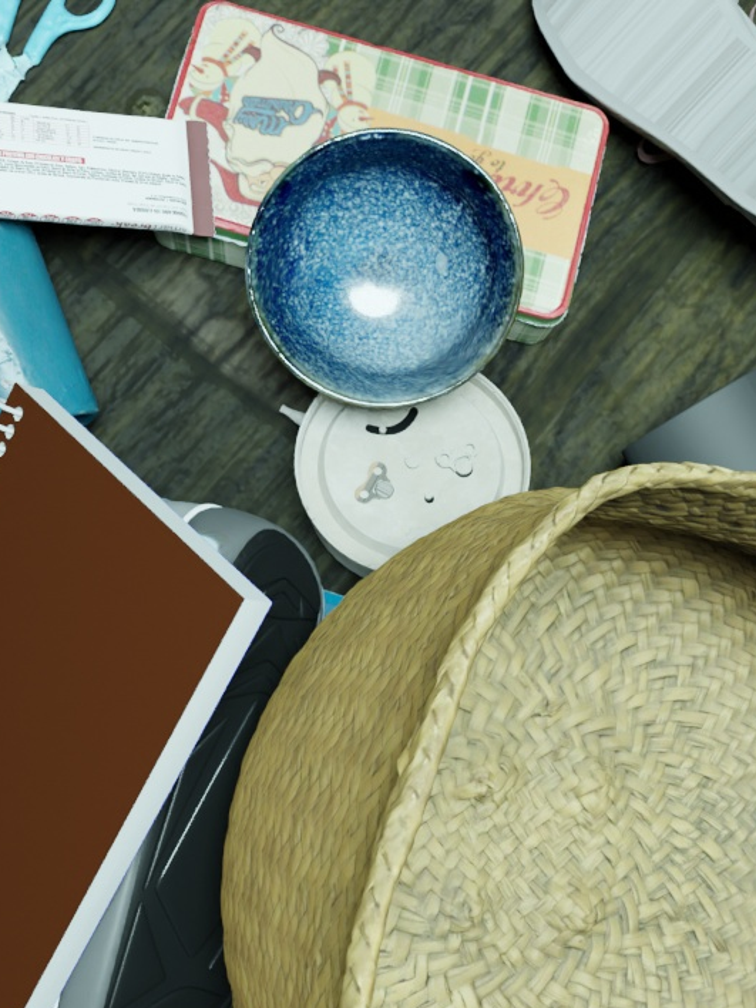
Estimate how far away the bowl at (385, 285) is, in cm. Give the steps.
Edge pixels: (383, 129), (383, 408)
Actual size ≈ 12.0 cm
Size in the image = 408 − 129 = 279 px
Focal length ≈ 1310 px
Distance = focal length × actual size ÷ size in the image = 1310 × 12.0 ÷ 279 = 56.3 cm
